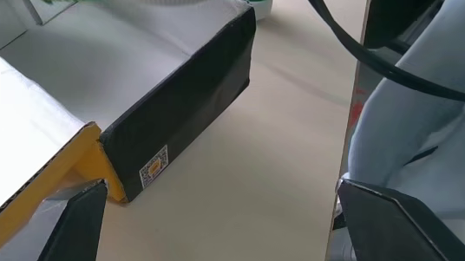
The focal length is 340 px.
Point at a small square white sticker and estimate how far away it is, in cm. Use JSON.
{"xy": [153, 166], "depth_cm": 20.0}
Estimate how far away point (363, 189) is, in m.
0.092
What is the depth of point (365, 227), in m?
0.089
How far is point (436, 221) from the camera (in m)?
0.072
